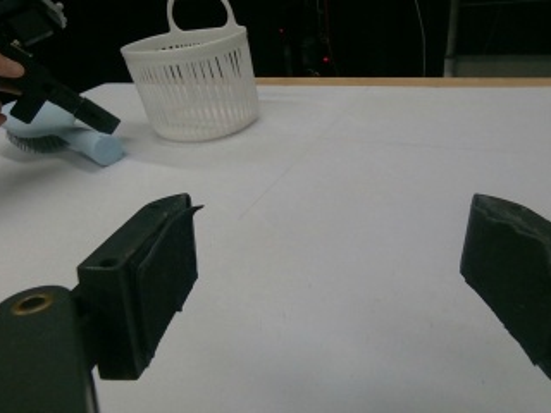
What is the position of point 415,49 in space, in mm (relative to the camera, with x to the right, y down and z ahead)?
(608, -681, 1576)

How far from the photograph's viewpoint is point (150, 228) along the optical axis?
0.258 ft

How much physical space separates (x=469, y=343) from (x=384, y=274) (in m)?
0.054

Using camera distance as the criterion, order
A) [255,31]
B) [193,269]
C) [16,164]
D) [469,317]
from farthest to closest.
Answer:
[255,31] > [16,164] > [469,317] > [193,269]

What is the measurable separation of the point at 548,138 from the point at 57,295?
34.5 centimetres

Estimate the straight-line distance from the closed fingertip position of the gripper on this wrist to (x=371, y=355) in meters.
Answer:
0.082

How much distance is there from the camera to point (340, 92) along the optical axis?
460 millimetres

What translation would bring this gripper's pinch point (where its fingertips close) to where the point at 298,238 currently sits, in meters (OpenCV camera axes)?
(-0.001, 0.014, 0.126)

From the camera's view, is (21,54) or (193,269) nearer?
(193,269)

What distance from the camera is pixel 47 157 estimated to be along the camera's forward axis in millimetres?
437

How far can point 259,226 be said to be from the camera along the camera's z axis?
0.256 metres

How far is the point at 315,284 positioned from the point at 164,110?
0.867 feet

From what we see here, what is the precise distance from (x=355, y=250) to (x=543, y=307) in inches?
5.88

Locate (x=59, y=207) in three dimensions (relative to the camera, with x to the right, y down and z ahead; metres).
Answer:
(-0.185, 0.001, 0.333)

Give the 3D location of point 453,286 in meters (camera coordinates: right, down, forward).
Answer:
(0.091, 0.041, 0.184)

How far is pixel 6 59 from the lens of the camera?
0.320 m

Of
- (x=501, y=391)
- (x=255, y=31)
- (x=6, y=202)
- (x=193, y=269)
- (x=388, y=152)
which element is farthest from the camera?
(x=255, y=31)

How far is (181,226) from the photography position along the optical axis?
87 mm

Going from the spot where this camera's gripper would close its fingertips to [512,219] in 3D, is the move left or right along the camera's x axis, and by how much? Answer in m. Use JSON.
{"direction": "right", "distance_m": 0.036}

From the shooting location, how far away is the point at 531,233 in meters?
0.073

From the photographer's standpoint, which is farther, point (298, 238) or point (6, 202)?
point (6, 202)

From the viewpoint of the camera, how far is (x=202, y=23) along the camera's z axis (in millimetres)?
1689

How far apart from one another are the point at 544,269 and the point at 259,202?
0.728 feet

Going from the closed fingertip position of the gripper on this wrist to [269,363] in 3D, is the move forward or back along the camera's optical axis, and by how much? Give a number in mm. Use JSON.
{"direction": "forward", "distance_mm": 57}

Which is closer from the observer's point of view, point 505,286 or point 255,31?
point 505,286

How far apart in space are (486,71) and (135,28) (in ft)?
4.611

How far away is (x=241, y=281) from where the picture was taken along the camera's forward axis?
0.215m
